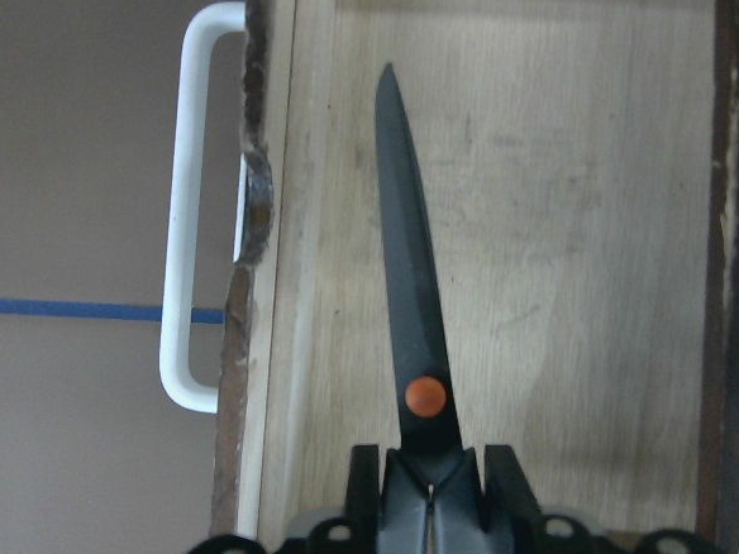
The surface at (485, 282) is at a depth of 10.5 in.
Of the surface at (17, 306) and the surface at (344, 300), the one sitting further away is the surface at (17, 306).
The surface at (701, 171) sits 10.2 in from the camera.
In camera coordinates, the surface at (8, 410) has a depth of 15.4 in.
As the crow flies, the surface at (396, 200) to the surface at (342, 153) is 5.0 in.
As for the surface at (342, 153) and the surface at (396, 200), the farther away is the surface at (342, 153).
